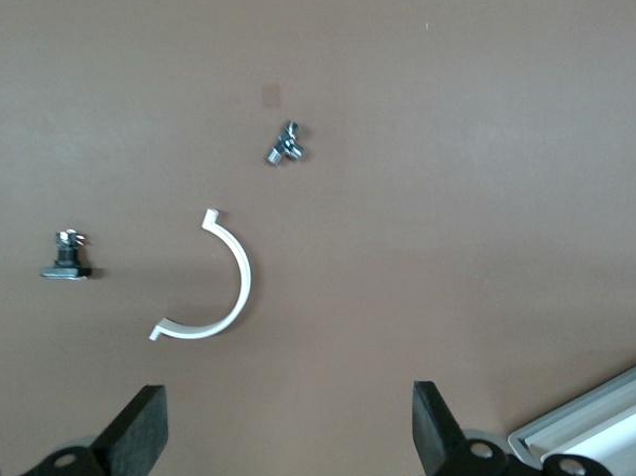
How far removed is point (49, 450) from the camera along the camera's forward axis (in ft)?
1.972

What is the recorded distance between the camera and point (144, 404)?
13.3 centimetres

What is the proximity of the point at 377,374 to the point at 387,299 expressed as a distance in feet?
0.347

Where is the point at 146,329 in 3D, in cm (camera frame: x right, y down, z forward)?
(-23.8, 12.6, 57.6)

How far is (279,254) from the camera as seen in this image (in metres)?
0.559

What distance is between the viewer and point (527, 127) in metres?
0.529

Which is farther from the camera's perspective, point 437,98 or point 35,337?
point 35,337

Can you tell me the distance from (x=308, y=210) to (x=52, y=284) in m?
0.370

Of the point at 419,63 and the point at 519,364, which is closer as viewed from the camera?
the point at 419,63

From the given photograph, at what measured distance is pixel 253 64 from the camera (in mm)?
529

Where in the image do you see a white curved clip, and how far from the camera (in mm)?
(245,279), 550 mm

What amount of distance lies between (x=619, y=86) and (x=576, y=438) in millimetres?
438

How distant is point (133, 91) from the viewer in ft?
1.765

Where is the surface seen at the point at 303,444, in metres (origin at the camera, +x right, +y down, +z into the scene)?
(-0.021, 0.292, 0.590)

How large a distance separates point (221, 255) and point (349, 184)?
195 millimetres

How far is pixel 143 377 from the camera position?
585mm

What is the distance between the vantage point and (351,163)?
1.776ft

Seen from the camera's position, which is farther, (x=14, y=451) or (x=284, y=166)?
(x=14, y=451)
